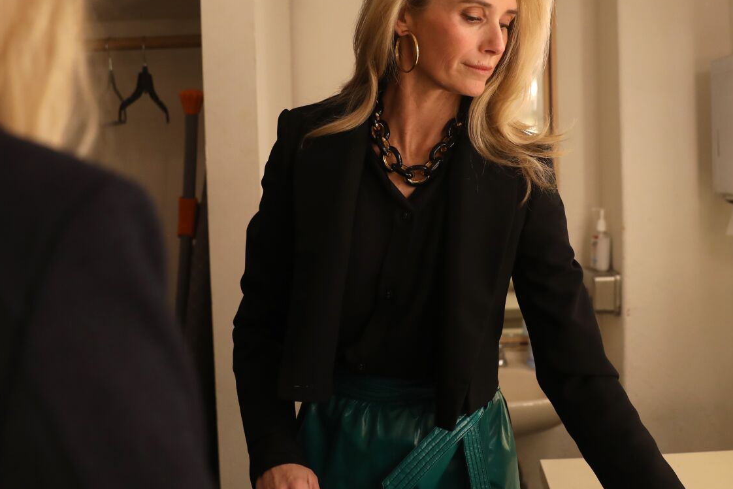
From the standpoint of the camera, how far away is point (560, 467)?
78.9 inches

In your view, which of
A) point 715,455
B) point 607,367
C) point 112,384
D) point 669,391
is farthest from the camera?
point 669,391

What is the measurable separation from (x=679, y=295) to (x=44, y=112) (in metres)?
2.51

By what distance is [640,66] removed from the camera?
8.82 ft

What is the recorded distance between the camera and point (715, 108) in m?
2.54

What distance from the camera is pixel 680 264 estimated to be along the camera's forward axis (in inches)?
108

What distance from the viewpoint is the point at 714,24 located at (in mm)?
2655

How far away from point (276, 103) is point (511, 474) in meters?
1.56

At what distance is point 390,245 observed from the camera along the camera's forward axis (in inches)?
56.5

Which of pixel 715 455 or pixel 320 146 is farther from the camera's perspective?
pixel 715 455

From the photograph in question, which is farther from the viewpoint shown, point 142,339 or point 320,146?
point 320,146

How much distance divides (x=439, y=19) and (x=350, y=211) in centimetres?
35

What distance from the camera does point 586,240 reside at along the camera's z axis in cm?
301

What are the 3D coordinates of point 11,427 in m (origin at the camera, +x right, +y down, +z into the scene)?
(-0.16, 0.08, 0.44)

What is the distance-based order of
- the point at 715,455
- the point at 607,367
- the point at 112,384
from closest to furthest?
the point at 112,384 < the point at 607,367 < the point at 715,455

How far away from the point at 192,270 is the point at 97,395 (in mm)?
2327

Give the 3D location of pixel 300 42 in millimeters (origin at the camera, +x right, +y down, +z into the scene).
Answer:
(-215, -660, 2995)

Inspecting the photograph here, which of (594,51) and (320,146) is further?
(594,51)

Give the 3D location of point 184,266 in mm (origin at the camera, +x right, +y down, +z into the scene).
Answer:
(-543, 64, 2815)

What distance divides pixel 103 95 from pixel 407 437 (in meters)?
1.90

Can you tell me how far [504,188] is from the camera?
4.65ft

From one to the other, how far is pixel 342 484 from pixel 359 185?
46cm

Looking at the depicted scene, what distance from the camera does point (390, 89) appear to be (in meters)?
1.56
